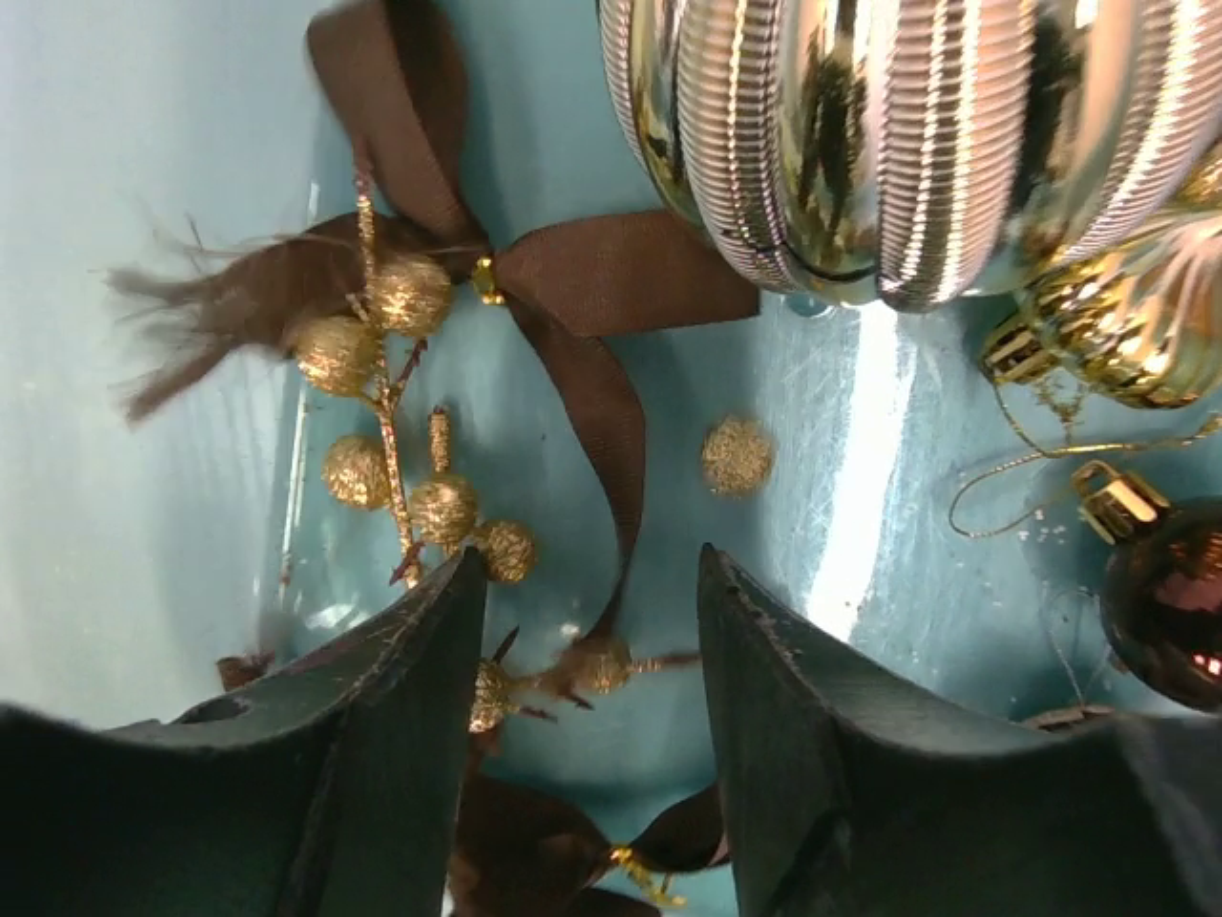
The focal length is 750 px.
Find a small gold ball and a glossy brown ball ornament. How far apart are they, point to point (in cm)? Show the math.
Small gold ball: pixel (354, 463), depth ≈ 14.1 cm
Glossy brown ball ornament: pixel (1159, 602), depth ≈ 12.6 cm
Gap across the image ≈ 14.4 cm
Depth gap = 14.1 − 12.6 = 1.5 cm
Total distance = √(gap across the image² + depth gap²) = √(14.4² + 1.5²) = 14.5 cm
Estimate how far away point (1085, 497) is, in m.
0.140
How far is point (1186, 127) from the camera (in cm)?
7.2
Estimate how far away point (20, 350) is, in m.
0.158
